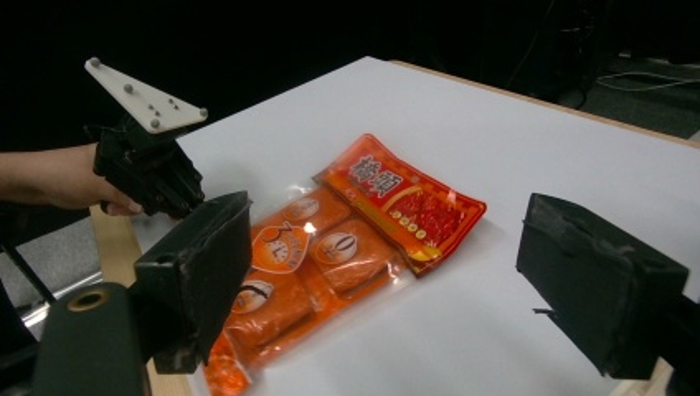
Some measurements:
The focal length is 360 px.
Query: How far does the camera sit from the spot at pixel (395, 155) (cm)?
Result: About 40 cm.
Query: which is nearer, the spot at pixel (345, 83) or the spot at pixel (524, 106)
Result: The spot at pixel (524, 106) is nearer the lens.
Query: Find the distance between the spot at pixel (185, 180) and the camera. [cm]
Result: It's about 34 cm away.
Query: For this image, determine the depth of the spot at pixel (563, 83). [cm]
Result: Estimated at 156 cm.
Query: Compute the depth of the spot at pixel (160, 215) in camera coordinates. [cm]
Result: Roughly 42 cm.
